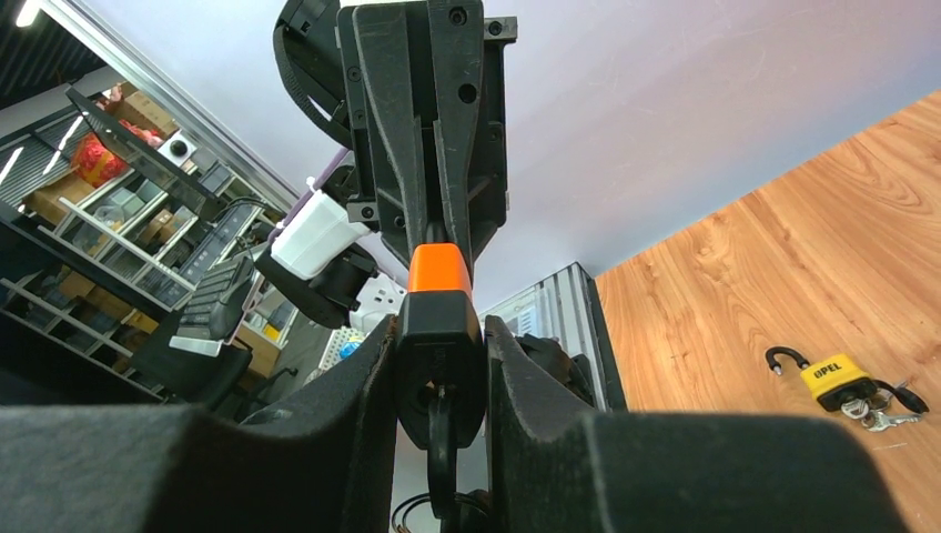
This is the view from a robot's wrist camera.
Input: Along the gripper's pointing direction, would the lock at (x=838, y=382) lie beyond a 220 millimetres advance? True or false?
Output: False
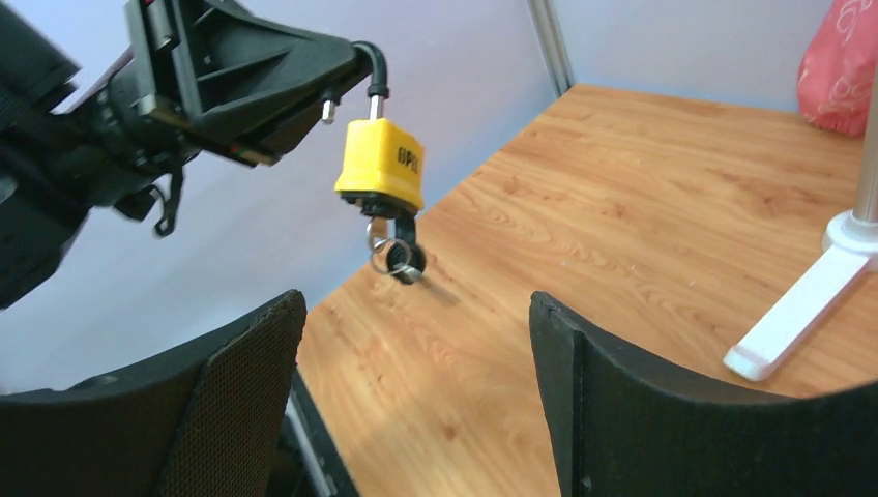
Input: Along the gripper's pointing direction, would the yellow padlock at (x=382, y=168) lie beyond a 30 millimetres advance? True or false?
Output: True
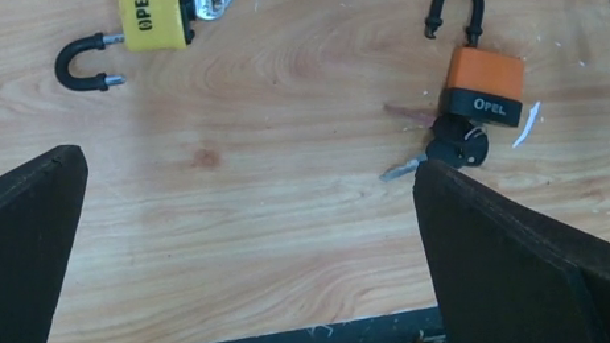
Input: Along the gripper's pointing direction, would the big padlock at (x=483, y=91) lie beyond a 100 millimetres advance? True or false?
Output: True
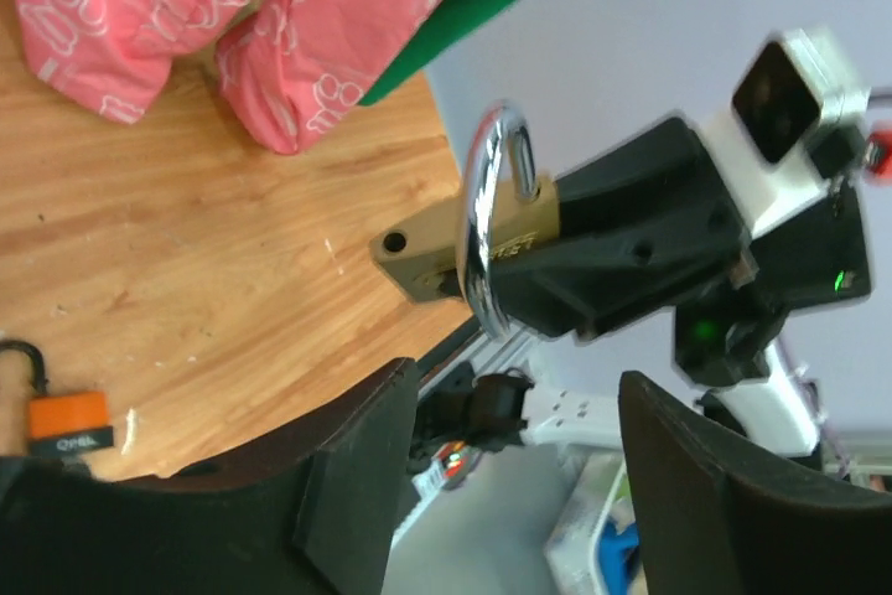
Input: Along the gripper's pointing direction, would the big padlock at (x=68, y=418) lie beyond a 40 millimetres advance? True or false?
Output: True
